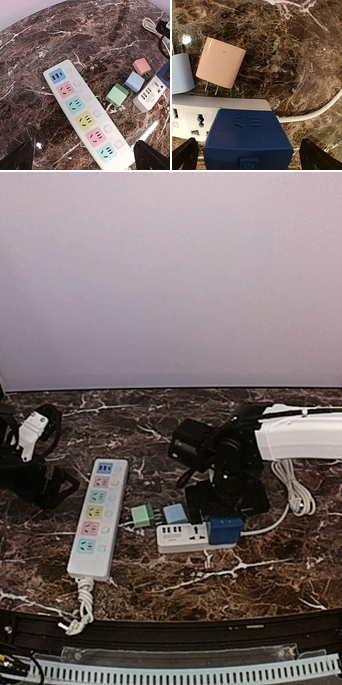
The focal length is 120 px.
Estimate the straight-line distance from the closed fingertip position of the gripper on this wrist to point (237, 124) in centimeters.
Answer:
2.3

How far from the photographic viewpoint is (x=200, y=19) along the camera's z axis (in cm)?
12.0

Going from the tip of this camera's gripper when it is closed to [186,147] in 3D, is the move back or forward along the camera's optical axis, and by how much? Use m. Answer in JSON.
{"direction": "back", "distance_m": 0.022}

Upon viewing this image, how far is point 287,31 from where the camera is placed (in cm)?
13.6

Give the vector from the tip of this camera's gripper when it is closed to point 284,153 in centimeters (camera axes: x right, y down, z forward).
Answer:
(2.4, -0.8, -2.5)

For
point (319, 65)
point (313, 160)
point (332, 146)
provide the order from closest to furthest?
point (313, 160), point (319, 65), point (332, 146)

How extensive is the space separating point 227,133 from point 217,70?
0.06m

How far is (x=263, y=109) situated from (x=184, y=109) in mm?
87

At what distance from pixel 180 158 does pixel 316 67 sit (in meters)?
0.18

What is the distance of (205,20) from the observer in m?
0.12

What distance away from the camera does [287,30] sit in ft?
0.45

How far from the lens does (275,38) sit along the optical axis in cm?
13.7

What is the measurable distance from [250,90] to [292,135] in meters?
0.10

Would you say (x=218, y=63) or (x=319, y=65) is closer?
(x=218, y=63)

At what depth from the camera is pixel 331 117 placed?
178 mm

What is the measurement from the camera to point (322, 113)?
173 millimetres

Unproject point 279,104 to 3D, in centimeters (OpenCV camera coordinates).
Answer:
(3.0, 2.6, 15.9)

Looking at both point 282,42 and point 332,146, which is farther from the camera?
point 332,146

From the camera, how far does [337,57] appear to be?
0.15 m

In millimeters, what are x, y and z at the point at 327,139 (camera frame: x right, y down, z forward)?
(138, 105, 192)

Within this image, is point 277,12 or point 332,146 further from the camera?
point 332,146

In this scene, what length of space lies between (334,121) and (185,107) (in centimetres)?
23.2

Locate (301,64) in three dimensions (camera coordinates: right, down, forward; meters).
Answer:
(0.057, -0.026, 0.149)

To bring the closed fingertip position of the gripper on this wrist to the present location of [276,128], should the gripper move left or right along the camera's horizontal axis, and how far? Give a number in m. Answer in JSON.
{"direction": "right", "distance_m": 0.022}

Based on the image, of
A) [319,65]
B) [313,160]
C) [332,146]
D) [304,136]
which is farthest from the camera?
[332,146]

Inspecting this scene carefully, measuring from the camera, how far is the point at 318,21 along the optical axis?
0.14 m

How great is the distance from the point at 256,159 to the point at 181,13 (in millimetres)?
173
